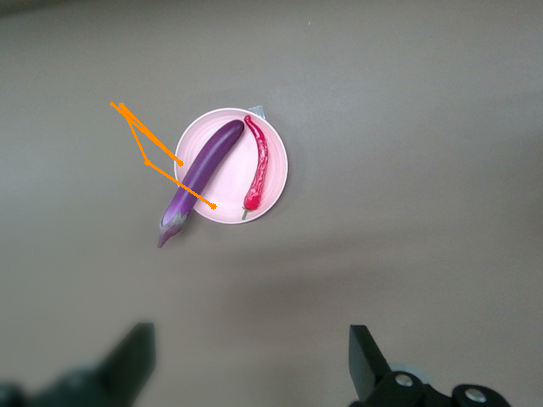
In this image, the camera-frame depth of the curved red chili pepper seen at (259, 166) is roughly 0.565m.
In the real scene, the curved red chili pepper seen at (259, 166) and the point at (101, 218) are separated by 0.319m, point to point.
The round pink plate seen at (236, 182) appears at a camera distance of 0.584m.
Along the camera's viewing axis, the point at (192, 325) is 0.630m out.
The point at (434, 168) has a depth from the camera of 0.555m.
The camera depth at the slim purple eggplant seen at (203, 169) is 0.547m.
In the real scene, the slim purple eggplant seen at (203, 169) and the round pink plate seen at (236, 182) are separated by 0.064m, point to point.
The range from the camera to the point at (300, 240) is 0.591m.
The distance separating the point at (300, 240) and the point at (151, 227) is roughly 0.278m.
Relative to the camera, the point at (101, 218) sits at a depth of 0.618m.
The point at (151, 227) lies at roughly 0.612m from the camera.
